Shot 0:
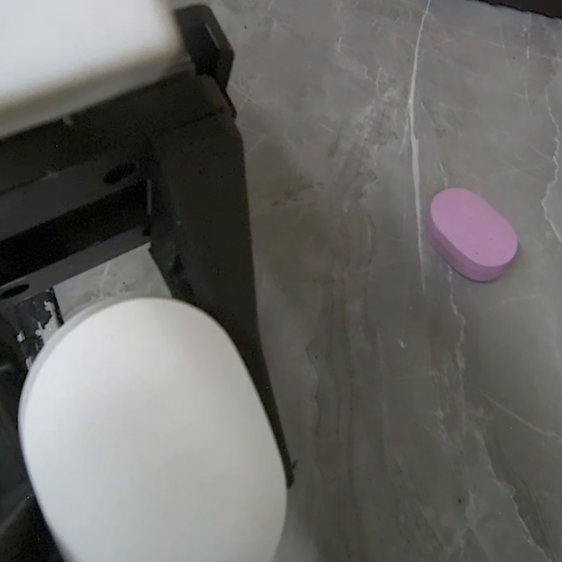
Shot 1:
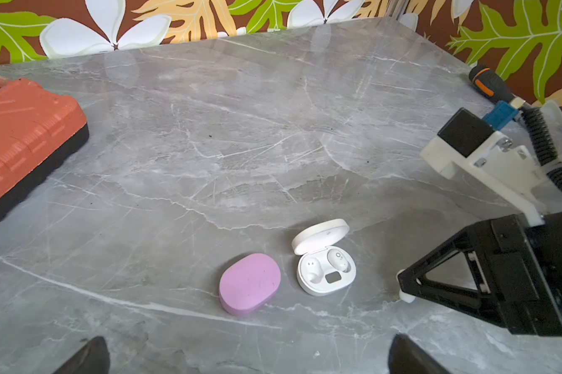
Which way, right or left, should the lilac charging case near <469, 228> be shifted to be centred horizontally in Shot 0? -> Left.
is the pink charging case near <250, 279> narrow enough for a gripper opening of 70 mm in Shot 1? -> Yes.
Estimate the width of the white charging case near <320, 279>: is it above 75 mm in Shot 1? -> No.
